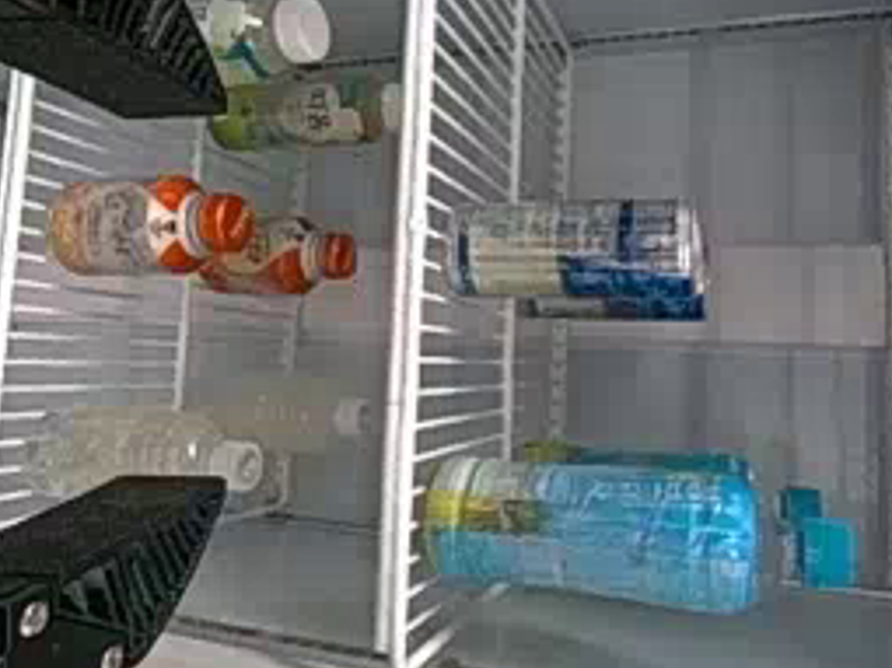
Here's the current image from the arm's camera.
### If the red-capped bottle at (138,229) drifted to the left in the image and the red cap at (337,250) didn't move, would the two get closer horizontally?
no

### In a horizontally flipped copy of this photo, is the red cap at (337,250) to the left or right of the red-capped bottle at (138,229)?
left

